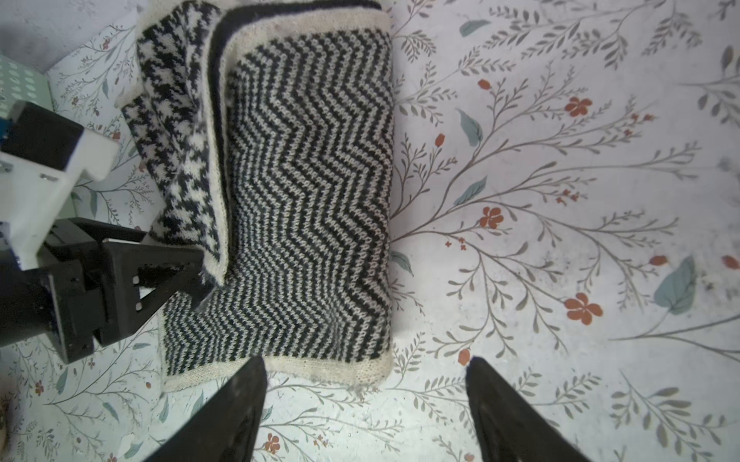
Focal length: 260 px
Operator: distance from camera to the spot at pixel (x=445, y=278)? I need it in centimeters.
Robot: 19.4
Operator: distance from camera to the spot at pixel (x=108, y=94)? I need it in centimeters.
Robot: 36.2
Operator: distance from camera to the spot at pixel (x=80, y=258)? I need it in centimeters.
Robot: 16.3
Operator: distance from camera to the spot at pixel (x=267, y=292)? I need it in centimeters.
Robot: 22.2
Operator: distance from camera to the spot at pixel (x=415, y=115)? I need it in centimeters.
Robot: 21.5
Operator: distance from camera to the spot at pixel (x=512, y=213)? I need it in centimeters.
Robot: 18.4
